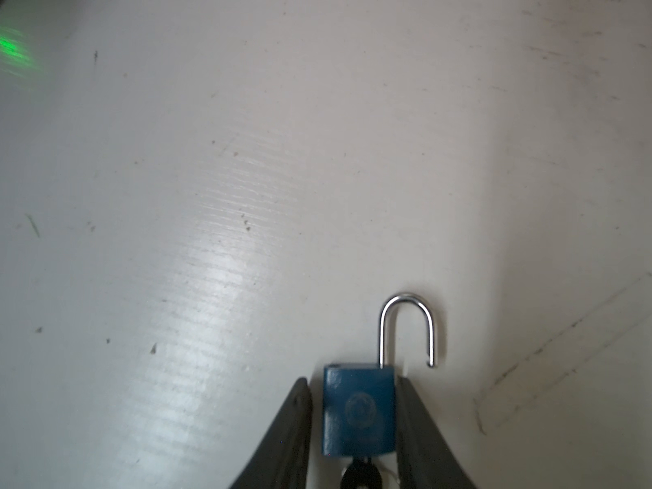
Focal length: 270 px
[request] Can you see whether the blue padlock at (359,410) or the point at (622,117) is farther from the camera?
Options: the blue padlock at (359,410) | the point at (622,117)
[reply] the point at (622,117)
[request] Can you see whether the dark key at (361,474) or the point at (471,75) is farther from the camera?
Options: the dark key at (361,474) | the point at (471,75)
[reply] the point at (471,75)
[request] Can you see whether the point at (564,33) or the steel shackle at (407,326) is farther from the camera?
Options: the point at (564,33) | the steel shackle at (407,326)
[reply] the point at (564,33)
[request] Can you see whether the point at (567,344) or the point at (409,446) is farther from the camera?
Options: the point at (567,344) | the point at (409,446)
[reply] the point at (567,344)
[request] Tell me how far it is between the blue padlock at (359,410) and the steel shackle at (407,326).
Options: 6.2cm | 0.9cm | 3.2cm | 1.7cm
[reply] 3.2cm
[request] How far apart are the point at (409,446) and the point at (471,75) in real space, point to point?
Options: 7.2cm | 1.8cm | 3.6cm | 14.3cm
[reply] 14.3cm
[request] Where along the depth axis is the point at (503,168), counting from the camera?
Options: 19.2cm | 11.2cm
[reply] 11.2cm
